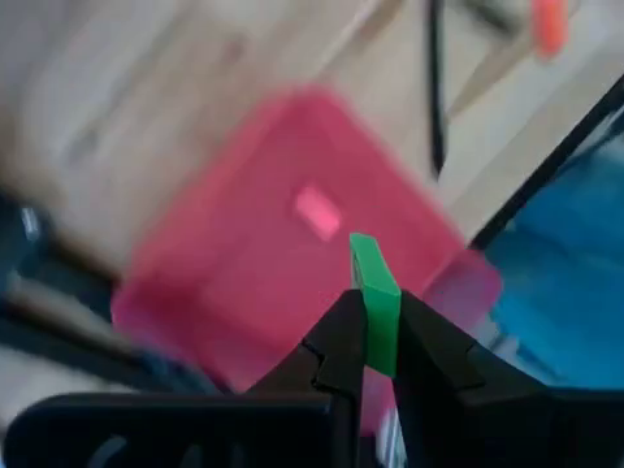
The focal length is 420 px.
- Camera-to-small green eraser near column 372, row 267 range in inches?
- around 4 in
- What's the length of the vector from pixel column 498, row 165 to pixel column 204, row 291 in inches?
- around 11 in
- Next, the distance between the small green eraser near column 372, row 267 and pixel column 268, row 61. Give it in inches.
- around 9 in
- Which has more distance from the camera: pixel column 498, row 165 or the pink eraser near column 315, row 208?
- pixel column 498, row 165
- Depth of pixel column 199, row 224 from the viewer in inches?
- around 12 in
- Pixel column 259, row 321 and pixel column 293, row 143: which is further from the camera?
- pixel column 259, row 321
- I need the actual distance from the pink eraser near column 315, row 208 to pixel column 293, row 143, not the on-screen one. Give it in inches.
- around 2 in
